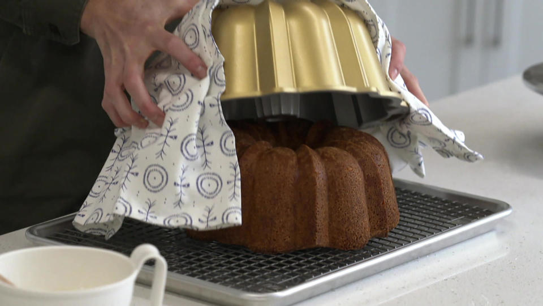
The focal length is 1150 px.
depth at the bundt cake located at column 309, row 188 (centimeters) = 133
